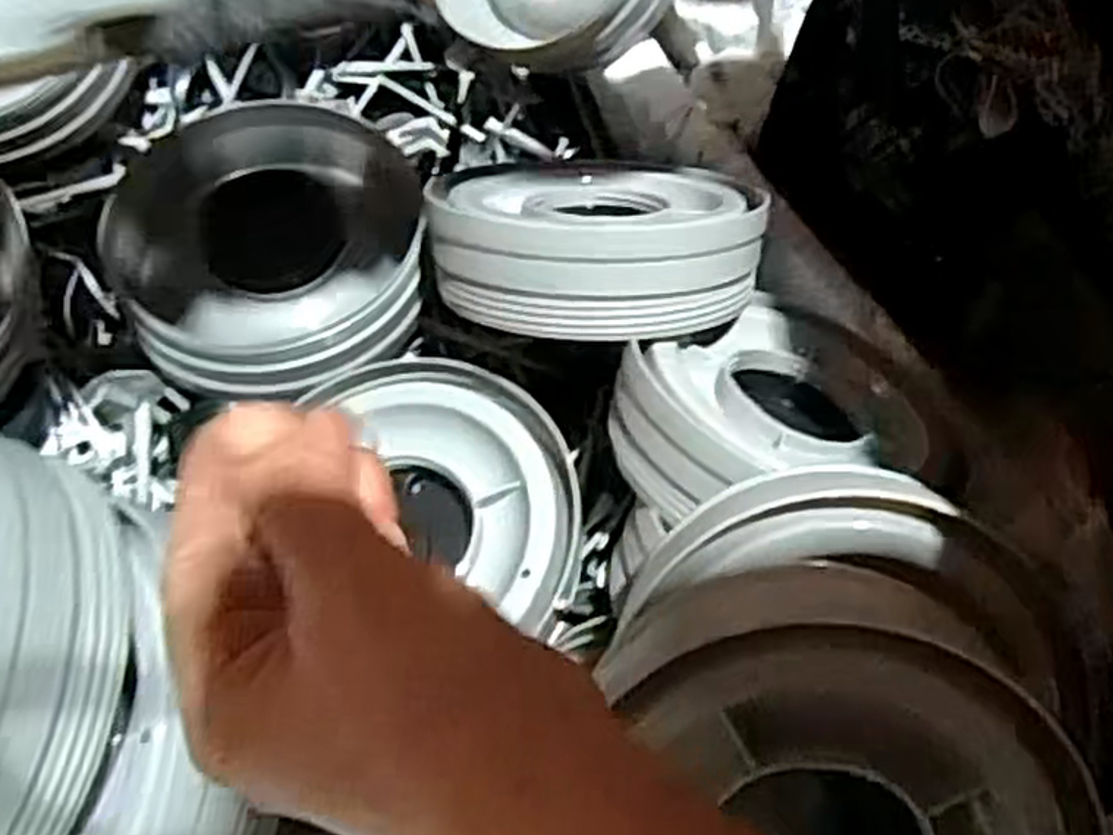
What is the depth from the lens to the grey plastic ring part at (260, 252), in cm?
53.6
